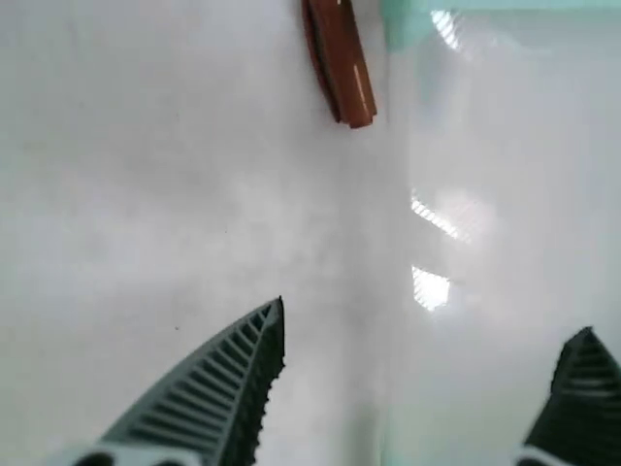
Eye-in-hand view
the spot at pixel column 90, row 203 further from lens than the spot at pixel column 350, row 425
no
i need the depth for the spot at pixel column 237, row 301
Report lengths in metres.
0.168
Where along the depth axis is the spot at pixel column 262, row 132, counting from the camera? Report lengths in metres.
0.149
